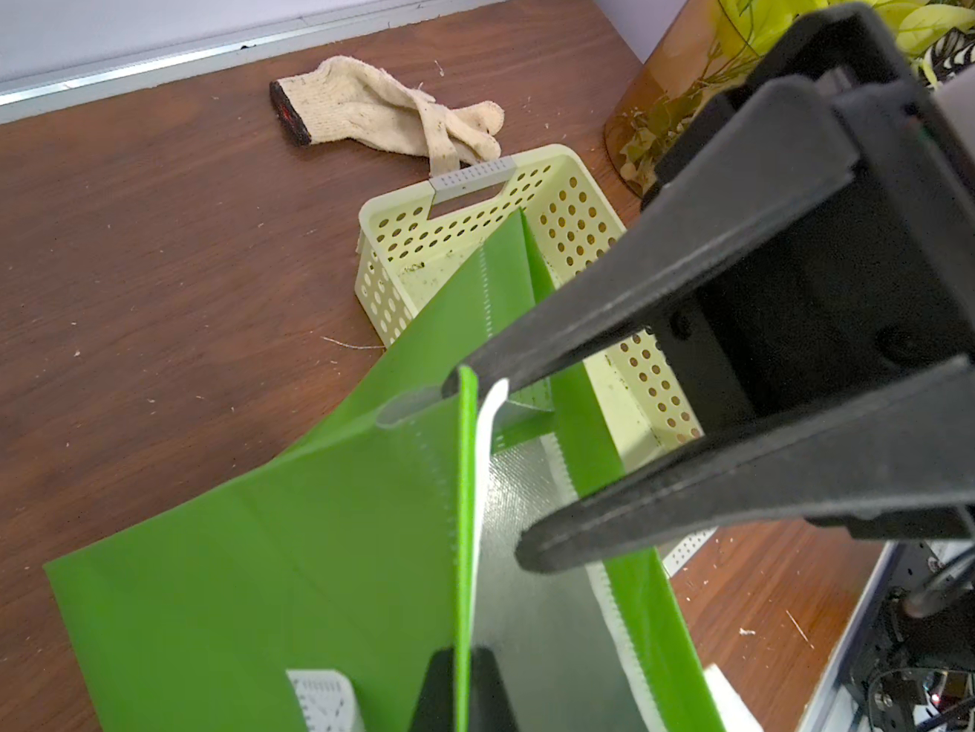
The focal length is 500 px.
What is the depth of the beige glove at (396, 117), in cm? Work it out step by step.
True size: about 20.6 cm
Edge pixels: (271, 88), (495, 140)
Size in the image = sqrt((495 - 271)^2 + (140 - 88)^2) = 230 px
Distance = focal length * true size / size in the image = 500 * 20.6 / 230 = 44.8 cm
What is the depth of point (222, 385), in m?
0.346
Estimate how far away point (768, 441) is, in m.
0.089
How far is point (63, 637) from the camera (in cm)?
27.3
